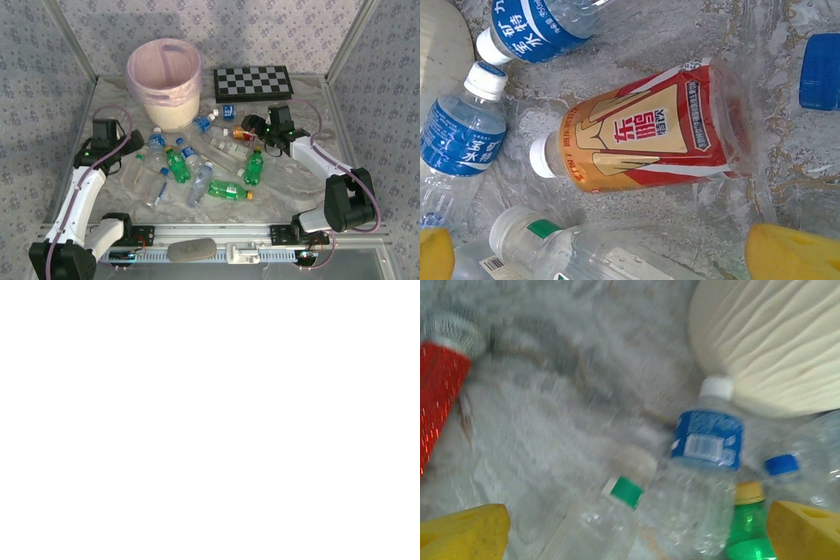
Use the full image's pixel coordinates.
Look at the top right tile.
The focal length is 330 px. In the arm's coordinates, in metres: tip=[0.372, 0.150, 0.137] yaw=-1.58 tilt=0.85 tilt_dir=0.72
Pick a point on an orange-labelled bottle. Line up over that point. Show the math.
Orange-labelled bottle: at (649, 131)
Spot straight below the gripper: (724, 203)
Error right in the picture ≈ -0.014 m
Error up in the picture ≈ 0.038 m
Picture right, in the arm's axes = (cos(yaw), sin(yaw)) = (cos(-1.58), sin(-1.58)) = (-0.009, -1.000)
Picture up, in the arm's axes = (-sin(yaw), cos(yaw)) = (1.000, -0.009)
Move = error right · picture right + error up · picture up = -0.014 · (-0.009, -1.000) + 0.038 · (1.000, -0.009) = (0.038, 0.014) m
New position = tip + move = (0.372, 0.150) + (0.038, 0.014) = (0.410, 0.164) m
Length of the move = √(0.038² + 0.014²) = 0.040 m
Lined up before moving (within 0.02 m)? 0.040 ≥ 0.02, so no
